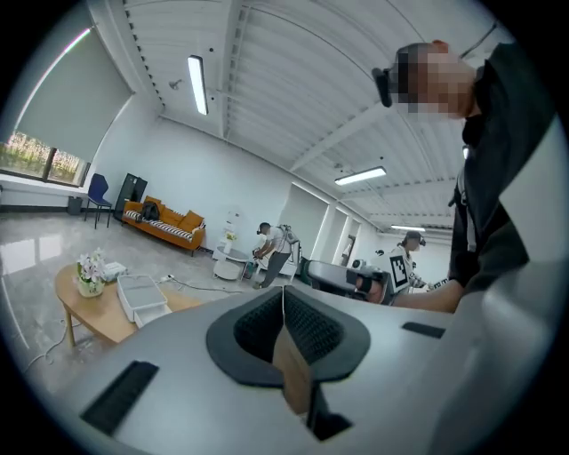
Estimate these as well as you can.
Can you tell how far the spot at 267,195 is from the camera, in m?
3.52 m.
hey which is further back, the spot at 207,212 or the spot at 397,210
The spot at 397,210.
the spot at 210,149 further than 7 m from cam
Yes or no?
No.
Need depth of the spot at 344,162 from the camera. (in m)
2.62 m.
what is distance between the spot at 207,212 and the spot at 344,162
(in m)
3.36 m.
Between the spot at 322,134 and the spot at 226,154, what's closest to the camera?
The spot at 322,134.
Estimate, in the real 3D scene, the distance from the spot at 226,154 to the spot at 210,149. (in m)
0.43 m.
